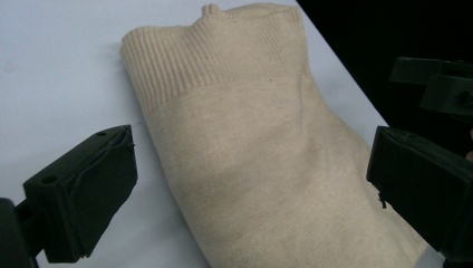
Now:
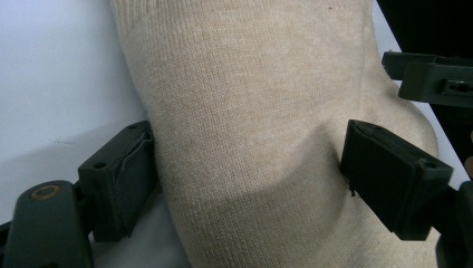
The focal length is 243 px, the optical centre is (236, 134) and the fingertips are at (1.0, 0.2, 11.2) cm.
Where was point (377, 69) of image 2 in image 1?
[322, 107]
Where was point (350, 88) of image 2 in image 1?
[288, 128]
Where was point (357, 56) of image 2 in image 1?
[293, 106]
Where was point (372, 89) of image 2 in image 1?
[315, 123]
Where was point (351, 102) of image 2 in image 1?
[292, 136]
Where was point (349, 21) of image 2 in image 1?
[286, 84]
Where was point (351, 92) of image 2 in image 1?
[290, 130]
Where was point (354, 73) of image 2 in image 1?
[290, 118]
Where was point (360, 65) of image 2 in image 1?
[297, 111]
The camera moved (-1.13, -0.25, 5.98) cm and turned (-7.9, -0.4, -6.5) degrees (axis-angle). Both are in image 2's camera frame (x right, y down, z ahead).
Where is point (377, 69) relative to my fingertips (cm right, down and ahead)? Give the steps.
Same point in image 1: (322, 107)
Lens distortion: small
Without the rotation = (322, 107) rotated by (7.9, 0.4, 6.5) degrees = (330, 83)
Shift in x = 330 - 377 = -47 px
Pixels from centre = 330 - 236 = 94 px
Depth = (focal length × move right - pixels from centre × move ahead) / shift = (243 × (-1.13) - 94 × 5.98) / (-47) = (-274.59 - 562.12) / (-47) = -836.71 / (-47) = 17.8 cm
Right of the camera = (x - centre x) × depth / focal length = (377 - 236) × 17.8 / 243 = 10.3 cm
Down from the camera = (y - centre y) × depth / focal length = (69 - 134) × 17.8 / 243 = -4.8 cm
Offset = (right, down, depth) - fingertips = (10.3, -4.8, 17.8) - (1.0, 0.2, 11.2) = (9.3, -5.0, 6.6) cm
Would the fingertips close on that exact spot? no
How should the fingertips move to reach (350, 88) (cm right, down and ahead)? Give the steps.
Same point in image 1: (288, 128)
Lens distortion: small
Without the rotation = (288, 128) rotated by (7.9, 0.4, 6.5) degrees = (293, 100)
Shift in x = 293 - 350 = -57 px
Pixels from centre = 293 - 236 = 57 px
Depth = (focal length × move right - pixels from centre × move ahead) / shift = (243 × (-1.13) - 57 × 5.98) / (-57) = (-274.59 - 340.86) / (-57) = -615.45 / (-57) = 10.8 cm
Right of the camera = (x - centre x) × depth / focal length = (350 - 236) × 10.8 / 243 = 5.1 cm
Down from the camera = (y - centre y) × depth / focal length = (88 - 134) × 10.8 / 243 = -2.0 cm
Offset = (right, down, depth) - fingertips = (5.1, -2.0, 10.8) - (1.0, 0.2, 11.2) = (4.1, -2.2, -0.4) cm
Would the fingertips close on that exact spot? no
